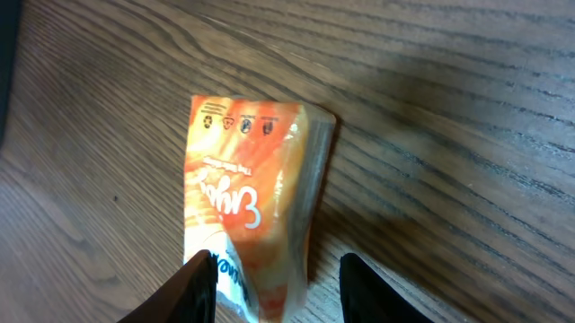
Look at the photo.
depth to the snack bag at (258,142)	90 millimeters.
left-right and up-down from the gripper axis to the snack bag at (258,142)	8 millimeters to the left and 39 millimeters up.
